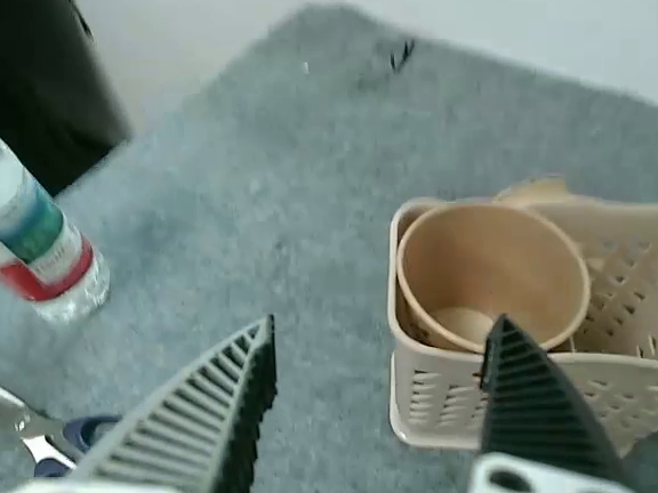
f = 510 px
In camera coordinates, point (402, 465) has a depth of 12.2 inches.
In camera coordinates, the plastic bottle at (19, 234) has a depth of 13.0 inches.
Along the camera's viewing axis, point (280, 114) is 19.1 inches out.
